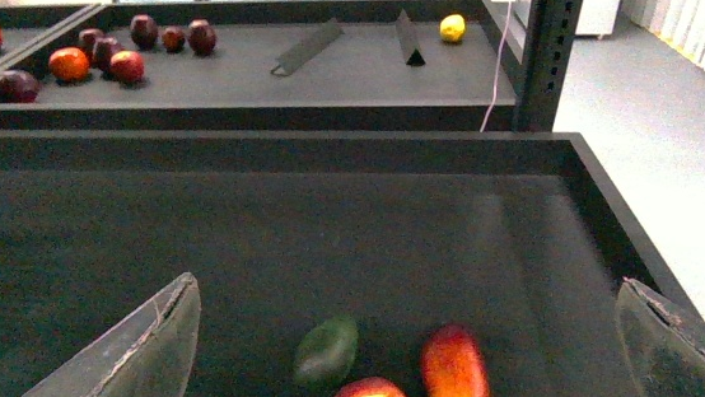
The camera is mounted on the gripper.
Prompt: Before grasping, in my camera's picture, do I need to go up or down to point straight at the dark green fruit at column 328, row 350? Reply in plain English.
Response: Move the hand down.

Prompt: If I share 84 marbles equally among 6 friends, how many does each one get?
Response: Each friend gets 14 marbles.

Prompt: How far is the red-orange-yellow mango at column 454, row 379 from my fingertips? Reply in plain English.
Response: I estimate 0.427 metres.

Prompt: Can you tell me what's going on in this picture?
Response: A gripper's jaws are over a dark tray holding a few fruit-like items, with another dark tray behind it that holds more round and oval items.

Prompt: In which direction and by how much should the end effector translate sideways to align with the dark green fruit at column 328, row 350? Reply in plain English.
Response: Best guess: 0.046 metres left.

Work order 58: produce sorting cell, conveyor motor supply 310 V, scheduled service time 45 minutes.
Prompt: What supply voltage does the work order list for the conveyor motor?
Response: The work order lists a conveyor motor supply of 310 V.

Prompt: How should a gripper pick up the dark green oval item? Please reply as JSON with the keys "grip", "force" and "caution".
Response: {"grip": "close the jaws evenly on its two long sides, near the middle", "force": "gentle, just enough to stop it slipping", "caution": "its rounded surface may roll, and other items lie close by"}

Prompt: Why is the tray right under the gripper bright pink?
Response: That tray isn't pink; it's dark, close to black.

